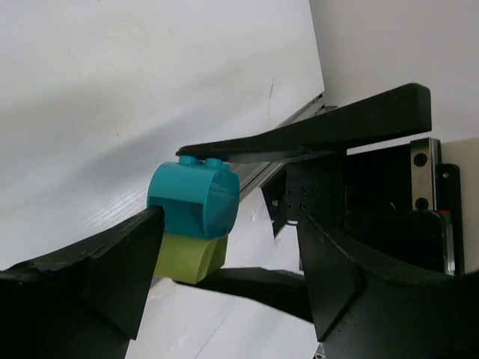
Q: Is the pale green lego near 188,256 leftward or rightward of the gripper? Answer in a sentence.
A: To bring the tool in line with the pale green lego near 188,256, nudge it left.
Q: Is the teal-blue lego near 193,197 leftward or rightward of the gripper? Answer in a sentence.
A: To bring the tool in line with the teal-blue lego near 193,197, nudge it left.
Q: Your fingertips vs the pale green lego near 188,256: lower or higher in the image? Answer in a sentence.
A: In the image, the fingertips appear higher than the pale green lego near 188,256.
